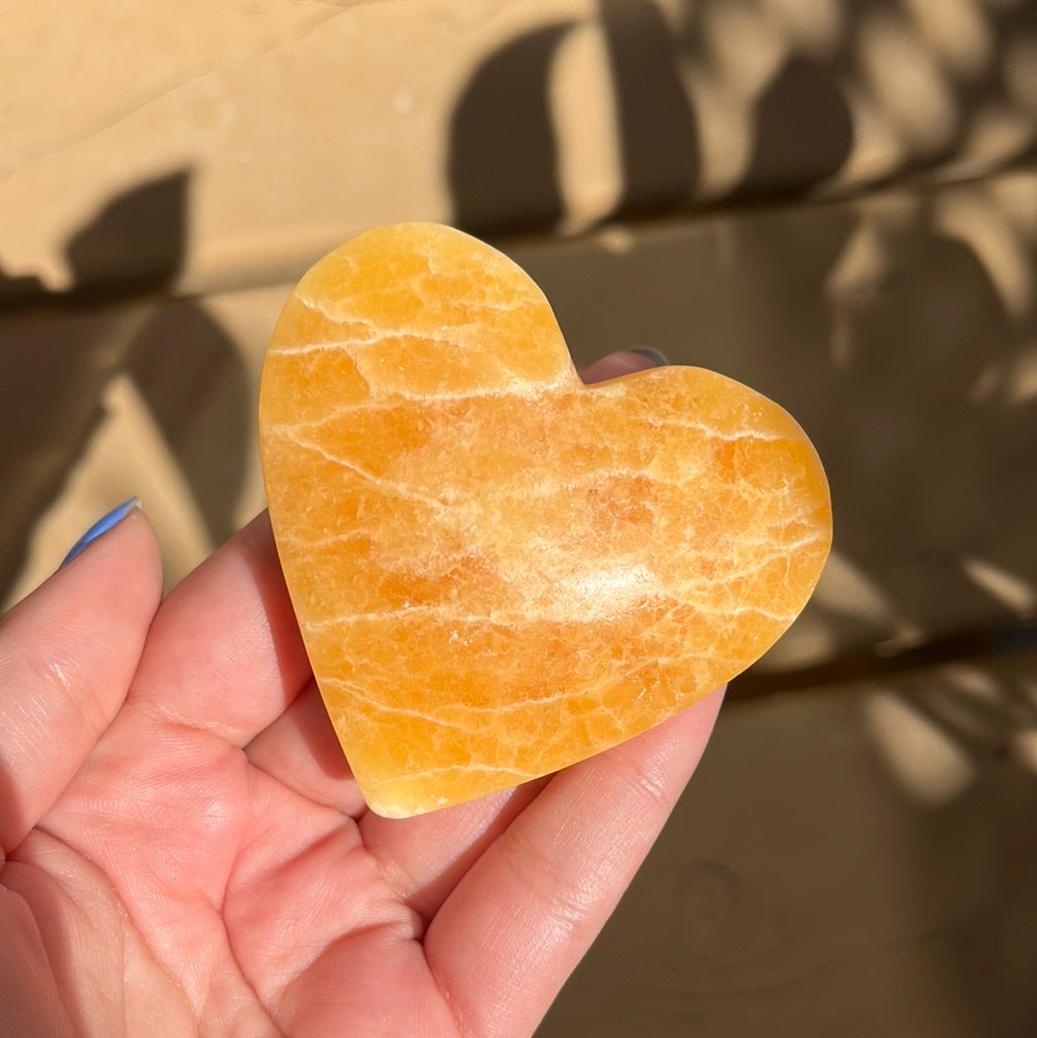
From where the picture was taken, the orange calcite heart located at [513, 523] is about 21 cm away.
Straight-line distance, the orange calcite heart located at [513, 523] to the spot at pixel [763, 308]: 8 cm.
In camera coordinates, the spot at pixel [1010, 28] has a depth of 27 cm.
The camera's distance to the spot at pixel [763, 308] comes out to 27 cm.
